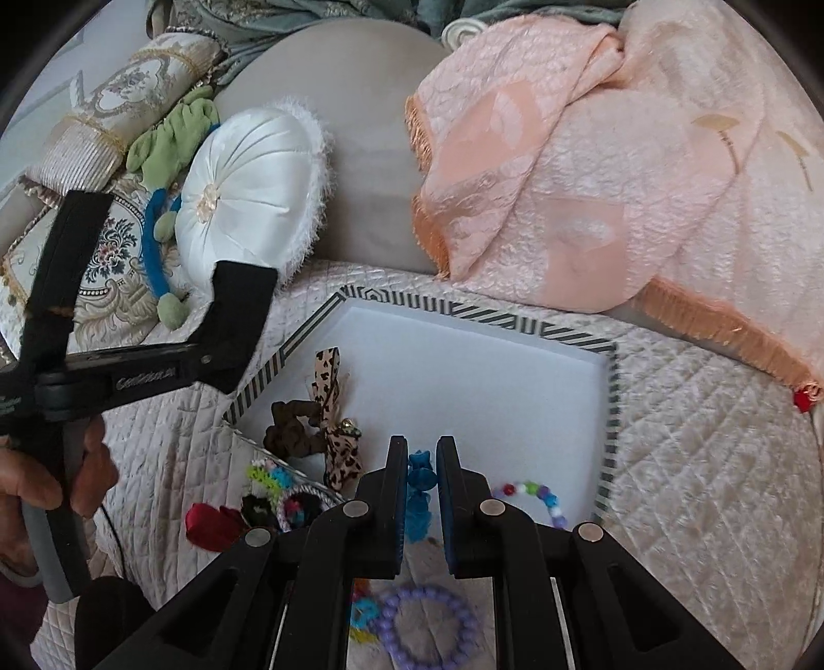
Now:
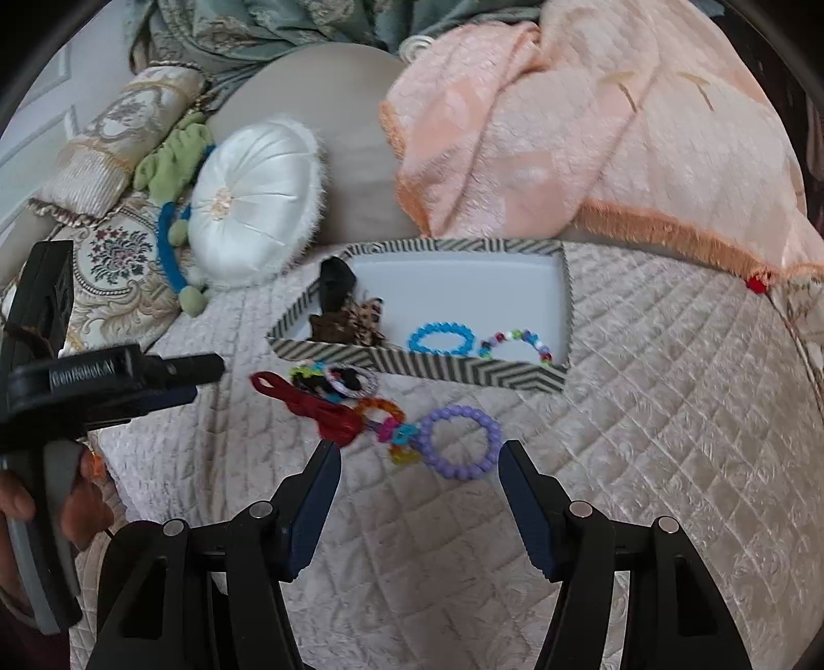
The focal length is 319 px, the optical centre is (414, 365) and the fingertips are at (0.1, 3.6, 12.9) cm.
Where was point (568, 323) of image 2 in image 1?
[602, 473]
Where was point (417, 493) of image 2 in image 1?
out of view
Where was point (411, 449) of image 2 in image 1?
[368, 633]
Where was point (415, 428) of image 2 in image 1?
[377, 608]
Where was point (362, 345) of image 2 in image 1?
[327, 479]
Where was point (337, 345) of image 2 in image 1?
[295, 468]
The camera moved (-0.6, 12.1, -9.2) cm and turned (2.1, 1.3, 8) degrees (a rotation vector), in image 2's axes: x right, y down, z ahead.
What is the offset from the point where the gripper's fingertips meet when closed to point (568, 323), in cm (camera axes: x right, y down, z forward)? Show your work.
Same point in image 1: (602, 473)
Lens distortion: too large to triangulate
Estimated depth ≈ 28.0 cm
Right of the camera ≈ 14.9 cm
Down from the camera ≈ -4.1 cm
Offset = (right, down, depth) − fingertips = (14.9, -4.1, 28.0) − (0.1, 3.6, 12.9) = (14.8, -7.7, 15.1) cm
Would the fingertips close on that exact spot? no
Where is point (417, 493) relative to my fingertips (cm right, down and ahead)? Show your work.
Same point in image 1: out of view, so can't triangulate
Estimated depth ≈ 22.0 cm
Right of the camera ≈ 0.2 cm
Down from the camera ≈ 9.3 cm
Offset = (right, down, depth) − fingertips = (0.2, 9.3, 22.0) − (0.1, 3.6, 12.9) = (0.1, 5.7, 9.1) cm
Would the fingertips close on that exact spot? no
